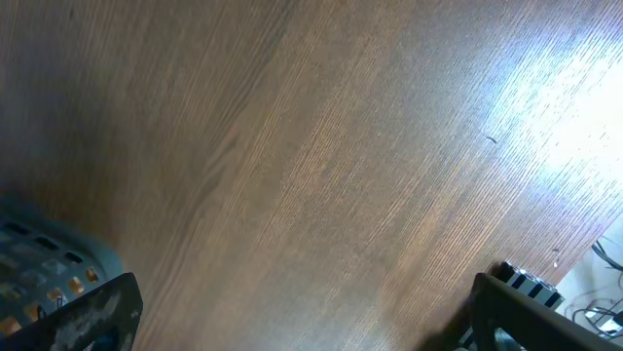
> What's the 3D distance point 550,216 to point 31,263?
Approx. 528 mm.
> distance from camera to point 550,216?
Approx. 321 mm.
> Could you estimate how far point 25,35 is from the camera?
Approx. 347 mm.
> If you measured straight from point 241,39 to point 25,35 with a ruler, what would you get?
Approx. 248 mm.
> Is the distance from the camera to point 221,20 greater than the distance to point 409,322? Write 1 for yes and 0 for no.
0
